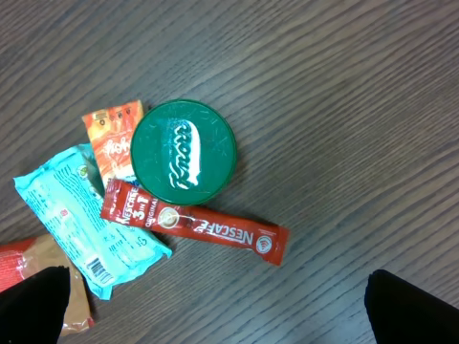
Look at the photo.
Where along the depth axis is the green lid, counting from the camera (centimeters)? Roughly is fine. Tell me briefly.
Maybe 19 centimetres.

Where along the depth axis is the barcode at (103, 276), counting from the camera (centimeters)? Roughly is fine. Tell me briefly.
Maybe 26 centimetres.

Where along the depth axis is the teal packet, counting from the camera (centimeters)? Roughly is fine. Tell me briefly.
Maybe 26 centimetres.

